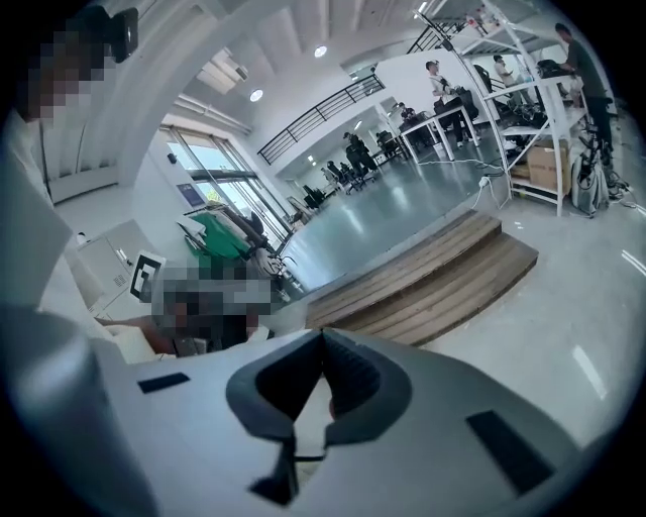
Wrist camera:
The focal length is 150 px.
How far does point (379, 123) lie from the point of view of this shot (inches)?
It's about 193 in away.
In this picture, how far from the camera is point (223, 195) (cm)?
The camera is 298 cm from point (223, 195).
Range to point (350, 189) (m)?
The camera is 4.42 m from point (350, 189).
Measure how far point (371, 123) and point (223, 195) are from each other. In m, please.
About 6.19 m.
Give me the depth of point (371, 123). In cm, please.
Around 491 cm.
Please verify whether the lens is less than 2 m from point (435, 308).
yes
